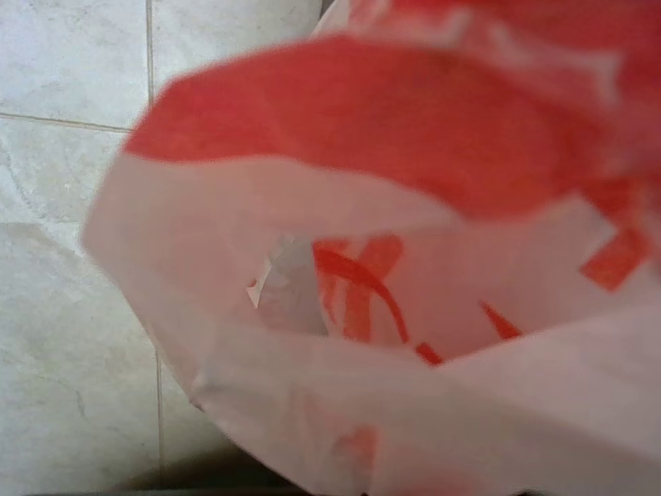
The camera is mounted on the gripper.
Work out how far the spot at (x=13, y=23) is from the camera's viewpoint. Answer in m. About 0.254 m.
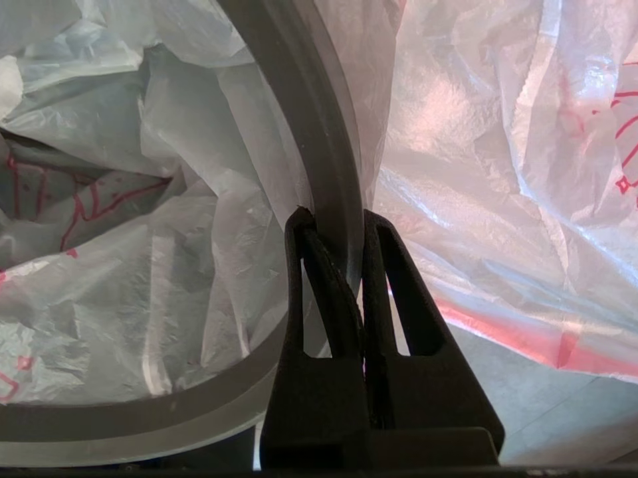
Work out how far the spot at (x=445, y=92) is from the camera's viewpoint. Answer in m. About 0.246 m.
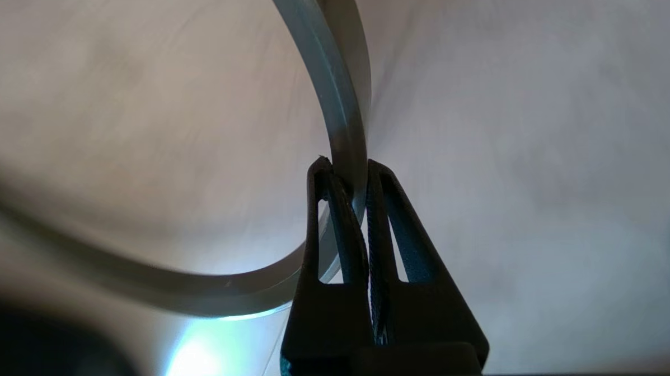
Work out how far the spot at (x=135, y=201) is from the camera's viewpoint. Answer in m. About 0.244 m.
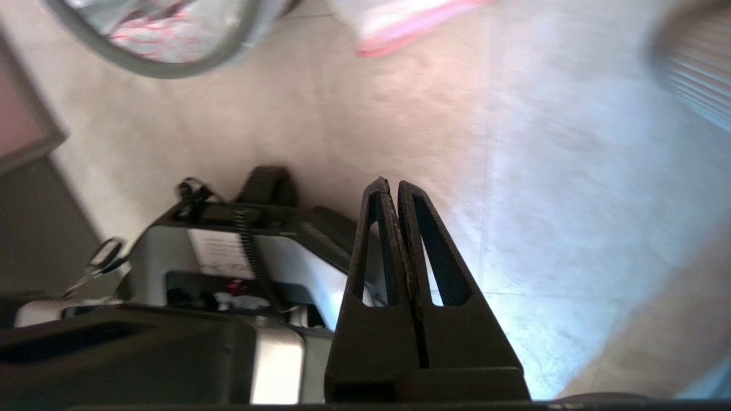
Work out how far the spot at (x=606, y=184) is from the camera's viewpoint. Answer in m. About 0.659 m.
